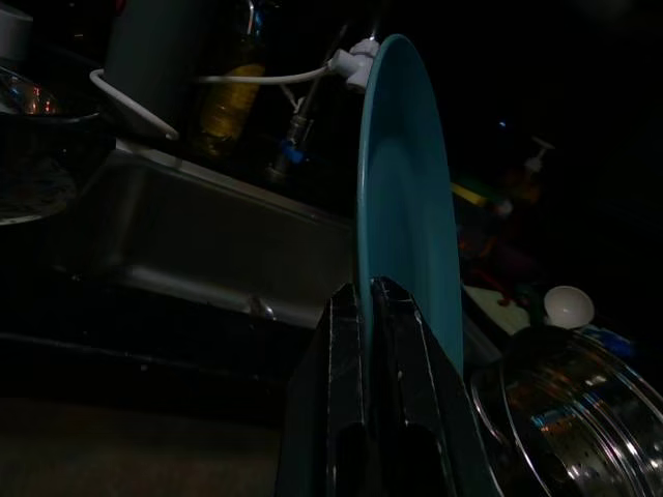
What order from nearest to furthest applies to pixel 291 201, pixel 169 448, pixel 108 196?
pixel 169 448 → pixel 108 196 → pixel 291 201

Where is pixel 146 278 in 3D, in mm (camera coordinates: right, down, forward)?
(-278, 52, 618)

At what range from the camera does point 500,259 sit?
739 millimetres

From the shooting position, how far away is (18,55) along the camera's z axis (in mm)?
533

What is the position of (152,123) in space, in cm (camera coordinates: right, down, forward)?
(-23.4, -15.4, 53.8)

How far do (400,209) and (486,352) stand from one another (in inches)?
15.39

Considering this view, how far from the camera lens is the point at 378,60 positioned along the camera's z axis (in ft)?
0.47

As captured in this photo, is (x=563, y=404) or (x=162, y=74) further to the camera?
(x=162, y=74)

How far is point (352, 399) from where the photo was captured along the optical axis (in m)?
0.07

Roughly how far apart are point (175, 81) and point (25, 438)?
0.45 metres

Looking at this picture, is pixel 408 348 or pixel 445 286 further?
pixel 445 286

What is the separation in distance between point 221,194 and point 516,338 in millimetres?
467

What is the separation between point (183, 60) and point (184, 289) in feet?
1.07

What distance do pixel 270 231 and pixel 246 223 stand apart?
0.04 metres

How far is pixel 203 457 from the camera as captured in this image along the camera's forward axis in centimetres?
31.3

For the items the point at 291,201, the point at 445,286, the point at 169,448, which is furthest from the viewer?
the point at 291,201

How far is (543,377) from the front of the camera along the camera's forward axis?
0.32 m

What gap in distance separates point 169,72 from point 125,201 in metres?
0.18

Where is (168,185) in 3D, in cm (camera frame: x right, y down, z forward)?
(-23.7, -8.2, 59.7)

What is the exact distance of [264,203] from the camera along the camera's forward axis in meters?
0.66

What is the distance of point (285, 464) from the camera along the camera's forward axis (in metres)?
0.06

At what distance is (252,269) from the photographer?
26.88 inches

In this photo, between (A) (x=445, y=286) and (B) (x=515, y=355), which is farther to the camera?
(B) (x=515, y=355)
